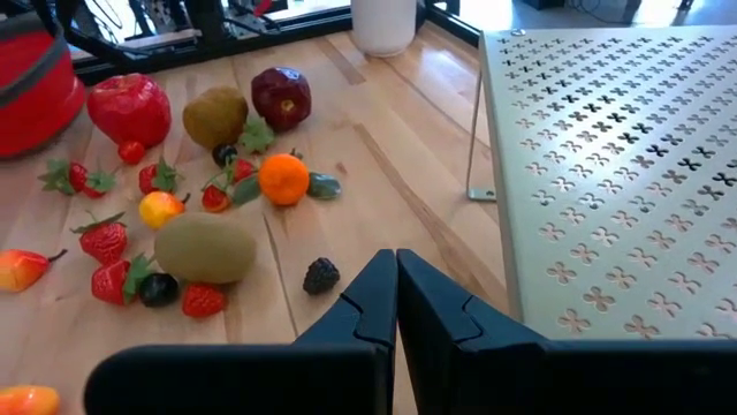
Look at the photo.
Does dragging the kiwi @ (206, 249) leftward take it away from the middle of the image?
yes
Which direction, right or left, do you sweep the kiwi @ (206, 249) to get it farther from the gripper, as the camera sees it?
left
